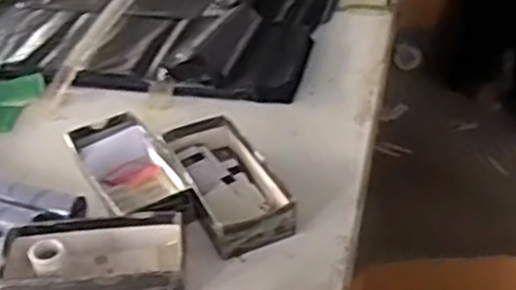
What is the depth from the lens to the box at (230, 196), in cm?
94.9
